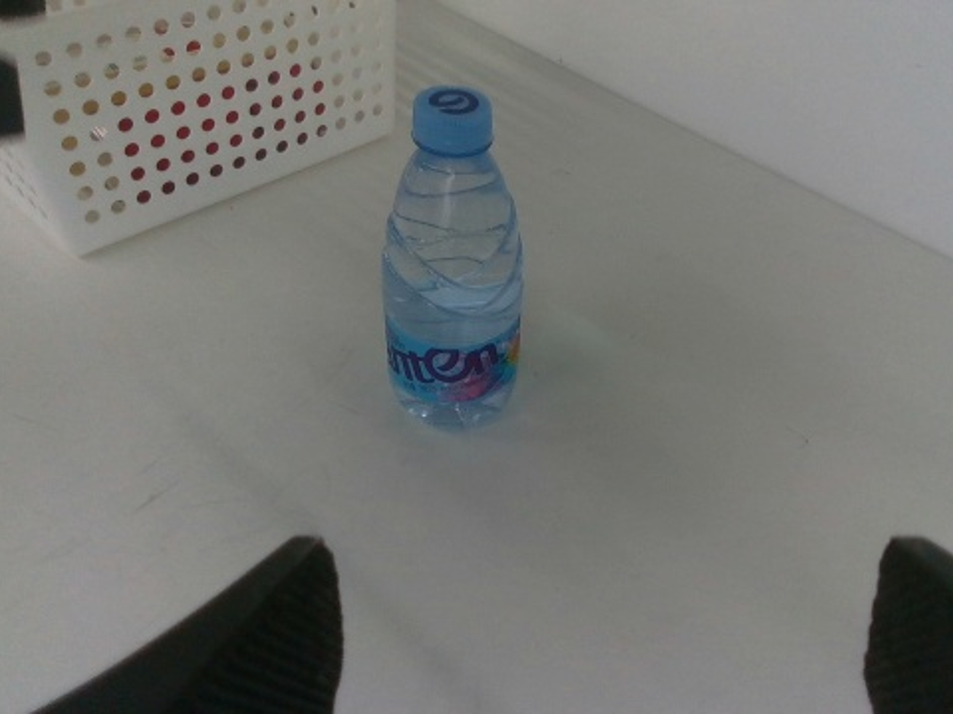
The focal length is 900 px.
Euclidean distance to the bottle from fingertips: 27 cm
